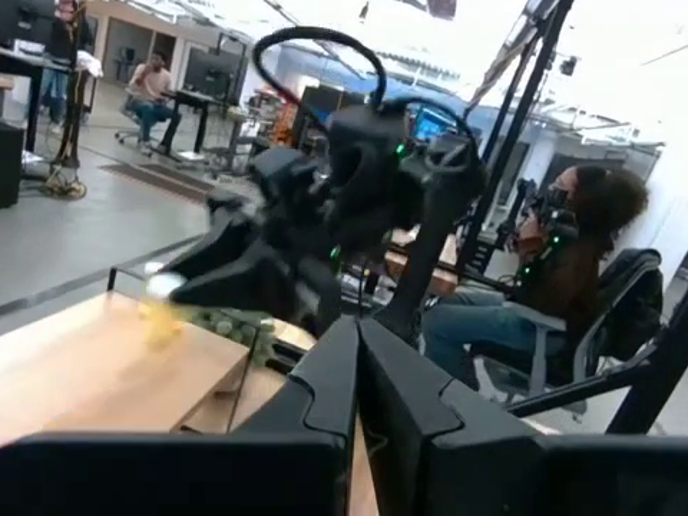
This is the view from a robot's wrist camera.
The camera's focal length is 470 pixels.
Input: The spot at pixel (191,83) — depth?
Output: 513.2 centimetres
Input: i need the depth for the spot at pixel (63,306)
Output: 222.4 centimetres
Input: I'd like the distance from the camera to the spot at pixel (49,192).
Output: 357.4 centimetres
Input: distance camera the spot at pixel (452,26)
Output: 464.9 centimetres
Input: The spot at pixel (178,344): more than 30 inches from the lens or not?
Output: no
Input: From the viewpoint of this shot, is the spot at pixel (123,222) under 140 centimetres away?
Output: no
